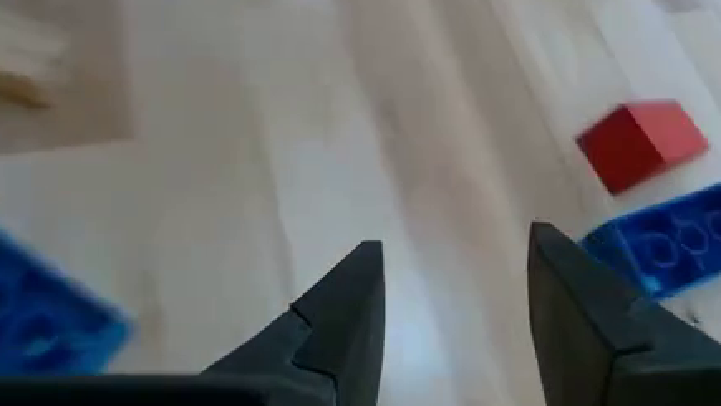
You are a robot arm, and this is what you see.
**Which would the camera see as farther away: the spot at pixel (121, 247) or the spot at pixel (244, 50)?**
The spot at pixel (244, 50)

**How far back from the lens is the spot at pixel (348, 146)? Round it.**
21 cm

**Where along the depth axis is the spot at pixel (498, 67), counting from the camera? Round it.**
24 cm

**Can you measure the spot at pixel (348, 146) to the spot at pixel (121, 247)? Round it.**
9 cm

**How far is the spot at pixel (638, 251) from where the picture was taken? Round it.**
19 cm

**What's the camera depth reading for the spot at pixel (12, 178)? Round it.**
18 cm

**How far off is the spot at pixel (509, 381) from whoever took this picture? Round it.**
18 cm

